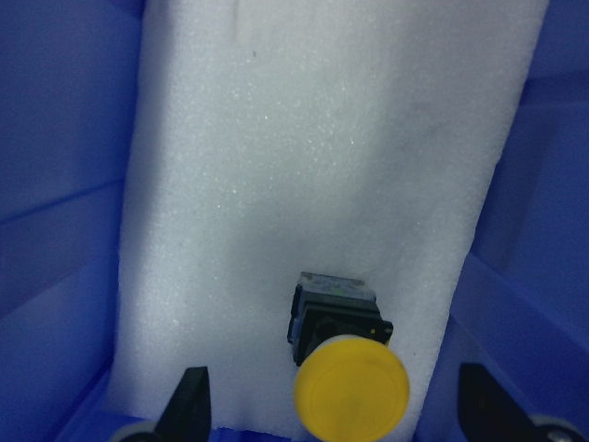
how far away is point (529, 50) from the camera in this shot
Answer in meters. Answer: It's about 0.200 m away.
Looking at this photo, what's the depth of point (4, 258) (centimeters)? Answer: Maybe 14.6 cm.
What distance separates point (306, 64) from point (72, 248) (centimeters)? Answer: I'd say 13.3 cm.
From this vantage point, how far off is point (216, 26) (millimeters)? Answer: Maybe 203 mm.
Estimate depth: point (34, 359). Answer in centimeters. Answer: Looks like 17.5 cm.
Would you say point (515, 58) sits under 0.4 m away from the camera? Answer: yes
